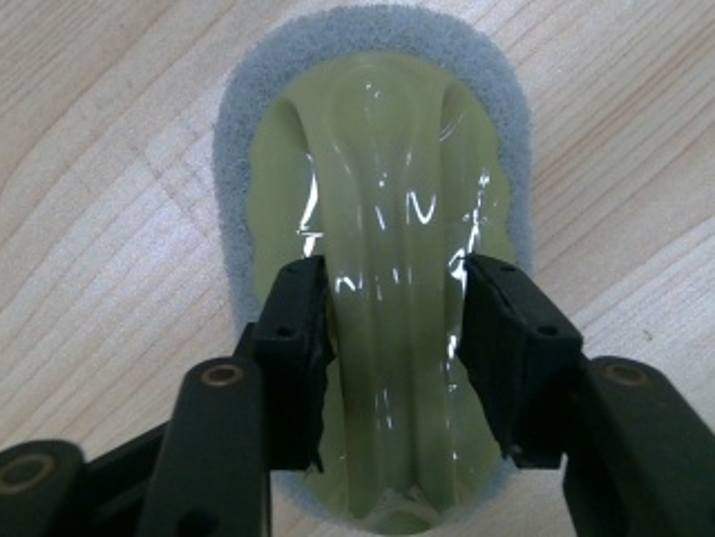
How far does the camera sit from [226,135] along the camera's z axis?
139 millimetres

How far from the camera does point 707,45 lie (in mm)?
135

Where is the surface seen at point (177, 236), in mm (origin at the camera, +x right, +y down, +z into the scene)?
(-54, -10, 143)

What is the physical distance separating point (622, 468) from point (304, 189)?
7.6 centimetres

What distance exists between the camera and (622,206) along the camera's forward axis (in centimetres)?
14.2

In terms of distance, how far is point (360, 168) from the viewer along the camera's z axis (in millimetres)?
91

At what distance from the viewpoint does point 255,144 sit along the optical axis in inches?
4.31

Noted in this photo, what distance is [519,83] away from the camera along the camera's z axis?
0.448ft

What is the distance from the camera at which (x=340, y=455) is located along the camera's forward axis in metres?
0.105

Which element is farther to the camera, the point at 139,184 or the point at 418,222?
the point at 139,184

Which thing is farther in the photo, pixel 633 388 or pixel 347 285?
pixel 347 285

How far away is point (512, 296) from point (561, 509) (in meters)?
0.110

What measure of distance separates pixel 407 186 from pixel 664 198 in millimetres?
94

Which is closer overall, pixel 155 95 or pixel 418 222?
pixel 418 222

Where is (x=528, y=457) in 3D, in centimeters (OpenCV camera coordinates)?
(2.8, 3.1, 7.9)

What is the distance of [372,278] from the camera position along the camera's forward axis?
0.308ft

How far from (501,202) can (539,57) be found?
5.6 centimetres

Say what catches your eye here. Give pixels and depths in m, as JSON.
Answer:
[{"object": "glossy pale-green handle", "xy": [387, 202], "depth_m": 0.092}]
